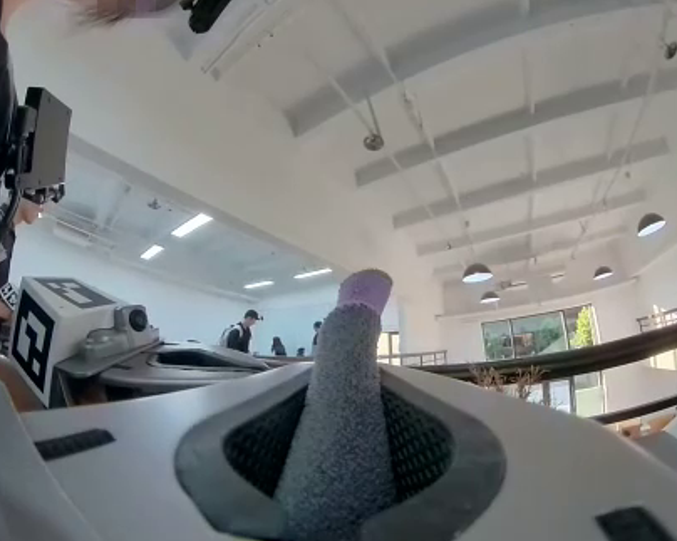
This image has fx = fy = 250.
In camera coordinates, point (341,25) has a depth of 1.698 m.
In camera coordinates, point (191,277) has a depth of 6.180 m.
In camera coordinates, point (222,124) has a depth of 2.086 m.
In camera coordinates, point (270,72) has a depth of 2.151 m.
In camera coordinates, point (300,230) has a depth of 2.915 m.
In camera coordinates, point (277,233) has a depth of 2.603 m.
